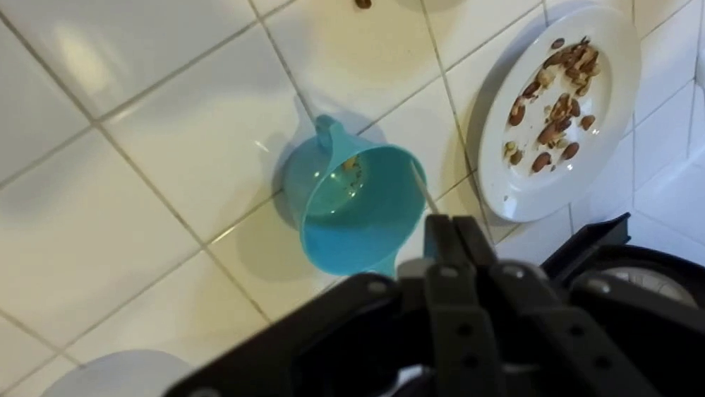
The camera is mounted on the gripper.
Operator: Point [448, 326] and point [491, 178]: which of them is farther from the lens? Answer in JSON.
Robot: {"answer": "point [491, 178]"}
Operator: Answer this for the image: point [545, 10] closer to the camera than point [567, 210]? Answer in JSON.
Robot: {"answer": true}
Operator: Point [447, 345] is how far from the camera in cm? Answer in JSON.
Robot: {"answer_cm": 9.3}
Operator: Farther one, point [695, 125] or point [569, 98]? Answer in JSON.
Robot: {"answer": "point [695, 125]"}
Operator: How far is point [448, 326] to point [569, 98] in cm? Answer in JSON.
Robot: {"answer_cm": 43.5}
Operator: Length of the straight line joining point [695, 125] and point [545, 10] in cm? Answer in JSON.
Robot: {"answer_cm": 37.9}
